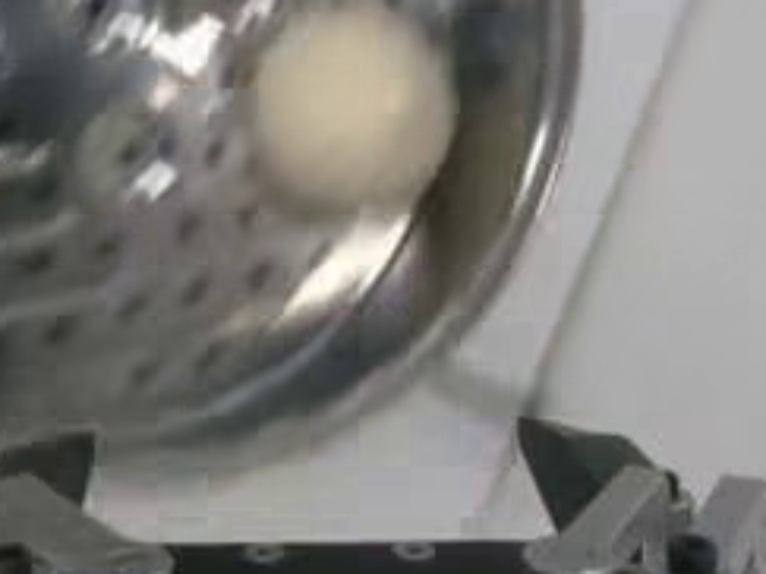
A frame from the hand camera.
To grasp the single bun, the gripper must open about 71 millimetres.
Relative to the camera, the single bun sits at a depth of 341 millimetres.
